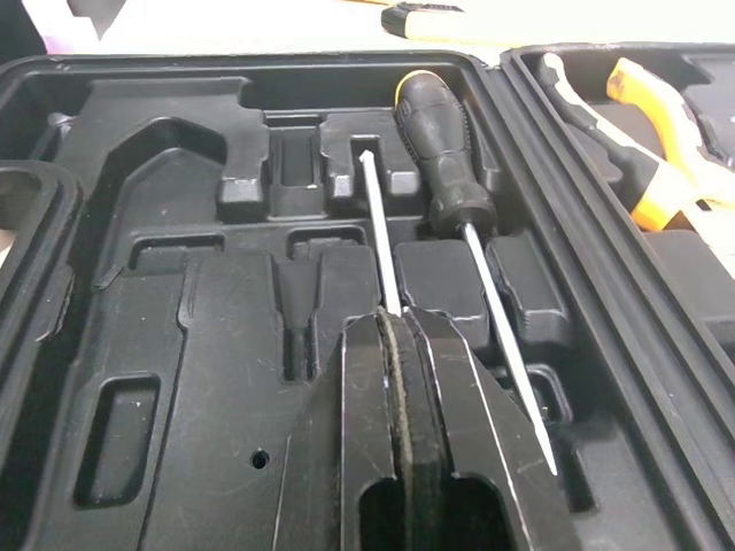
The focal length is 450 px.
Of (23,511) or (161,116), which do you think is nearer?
(23,511)

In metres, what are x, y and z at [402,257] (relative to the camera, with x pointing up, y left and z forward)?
(0.006, -0.009, 0.129)

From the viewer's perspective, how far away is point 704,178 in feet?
0.47

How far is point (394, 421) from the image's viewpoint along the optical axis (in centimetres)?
6.6

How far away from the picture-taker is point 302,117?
0.630ft

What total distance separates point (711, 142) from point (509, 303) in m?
0.11

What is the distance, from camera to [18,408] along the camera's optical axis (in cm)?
9.8

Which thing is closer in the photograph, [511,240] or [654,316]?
[654,316]

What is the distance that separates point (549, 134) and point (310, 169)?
85 millimetres

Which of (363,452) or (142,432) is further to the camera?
(142,432)

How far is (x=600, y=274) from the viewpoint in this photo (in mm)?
118

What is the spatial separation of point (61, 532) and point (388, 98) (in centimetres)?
18.0

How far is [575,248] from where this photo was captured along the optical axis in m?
0.12

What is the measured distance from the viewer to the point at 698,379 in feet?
0.32

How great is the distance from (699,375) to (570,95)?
116 mm

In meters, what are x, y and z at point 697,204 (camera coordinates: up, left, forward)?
(0.023, -0.101, 0.139)

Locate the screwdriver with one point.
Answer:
(442, 162)

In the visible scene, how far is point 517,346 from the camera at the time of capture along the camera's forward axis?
0.380ft
